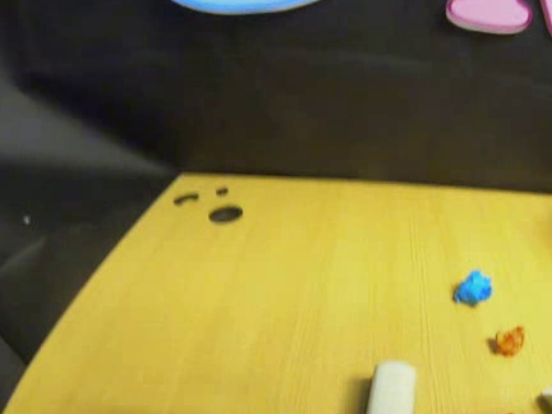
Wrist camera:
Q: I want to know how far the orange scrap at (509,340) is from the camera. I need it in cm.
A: In camera coordinates, the orange scrap at (509,340) has a depth of 34.8 cm.
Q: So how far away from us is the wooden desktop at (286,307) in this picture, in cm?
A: Seen from the camera, the wooden desktop at (286,307) lies at a depth of 46.3 cm.
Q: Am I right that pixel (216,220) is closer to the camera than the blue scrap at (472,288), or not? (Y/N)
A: N
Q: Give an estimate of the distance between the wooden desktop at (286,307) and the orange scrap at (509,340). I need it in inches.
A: The orange scrap at (509,340) lies at a distance from the wooden desktop at (286,307) of about 10.0 in.
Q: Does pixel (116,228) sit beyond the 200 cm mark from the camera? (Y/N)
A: N
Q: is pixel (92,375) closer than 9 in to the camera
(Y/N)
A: N
